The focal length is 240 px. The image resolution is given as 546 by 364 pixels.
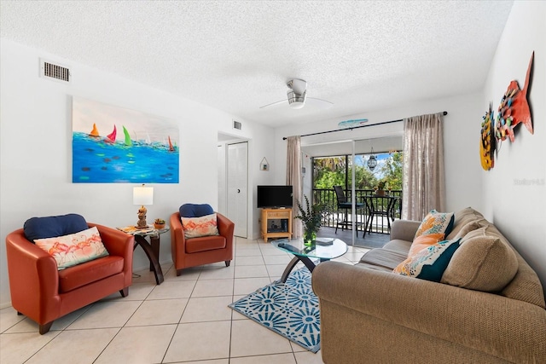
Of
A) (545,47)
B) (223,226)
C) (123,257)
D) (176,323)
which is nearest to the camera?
(545,47)

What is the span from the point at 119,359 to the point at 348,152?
4.60 m

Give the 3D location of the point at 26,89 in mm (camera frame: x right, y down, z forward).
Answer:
(-2361, -881, 2305)

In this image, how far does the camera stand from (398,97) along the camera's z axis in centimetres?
355

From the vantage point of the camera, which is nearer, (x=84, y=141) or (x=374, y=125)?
(x=84, y=141)

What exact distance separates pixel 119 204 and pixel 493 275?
3442mm

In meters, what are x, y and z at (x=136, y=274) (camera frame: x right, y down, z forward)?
(-1.74, 1.17, 3.06)

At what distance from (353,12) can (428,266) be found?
5.89 ft

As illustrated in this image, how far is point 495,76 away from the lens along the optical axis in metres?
2.34

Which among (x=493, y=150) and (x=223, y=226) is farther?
(x=223, y=226)

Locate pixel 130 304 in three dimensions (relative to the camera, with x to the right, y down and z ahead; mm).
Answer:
(-1366, 1174, 2305)

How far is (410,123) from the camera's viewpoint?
3.74 metres

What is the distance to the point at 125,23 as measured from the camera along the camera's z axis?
1.97 m

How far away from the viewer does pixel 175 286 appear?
8.96ft

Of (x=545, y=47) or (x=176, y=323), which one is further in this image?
(x=176, y=323)

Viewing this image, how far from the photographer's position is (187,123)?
3709 mm

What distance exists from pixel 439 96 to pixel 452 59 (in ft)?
3.93

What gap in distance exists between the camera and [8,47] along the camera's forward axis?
220cm

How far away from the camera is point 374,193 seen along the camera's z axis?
4.89 meters

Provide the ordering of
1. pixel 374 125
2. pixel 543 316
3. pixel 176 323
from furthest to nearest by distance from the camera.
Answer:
pixel 374 125
pixel 176 323
pixel 543 316

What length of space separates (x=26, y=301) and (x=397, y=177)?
199 inches

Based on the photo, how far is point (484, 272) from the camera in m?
1.00

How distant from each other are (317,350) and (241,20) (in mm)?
2523
